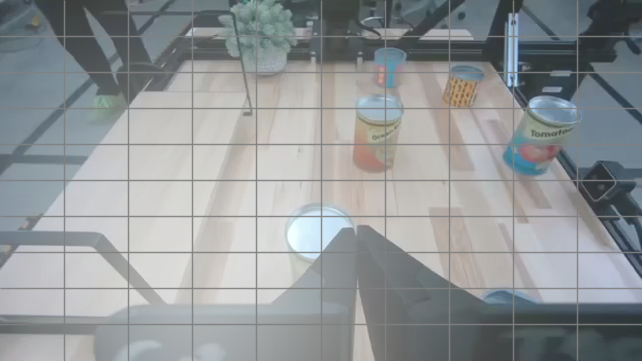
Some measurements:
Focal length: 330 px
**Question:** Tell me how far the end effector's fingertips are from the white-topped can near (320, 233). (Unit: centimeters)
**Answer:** 20.2 centimeters.

